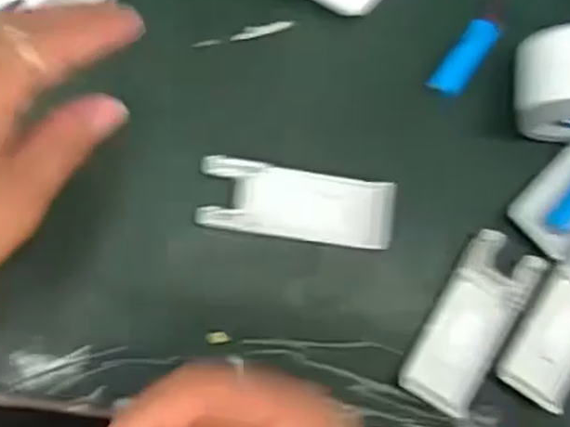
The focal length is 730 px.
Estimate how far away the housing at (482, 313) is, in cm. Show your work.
Opposite edges: (505, 236), (416, 398)
Actual size ≈ 10.7 cm
Size in pixels = √((505 − 416)² + (398 − 236)²) = 185 px
Depth = focal length × actual size ÷ size in pixels = 730 × 10.7 ÷ 185 = 42.2 cm
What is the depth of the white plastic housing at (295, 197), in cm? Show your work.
Opposite edges: (196, 209), (391, 238)
Actual size ≈ 11.2 cm
Size in pixels = √((391 − 196)² + (238 − 209)²) = 197 px
Depth = focal length × actual size ÷ size in pixels = 730 × 11.2 ÷ 197 = 41.5 cm
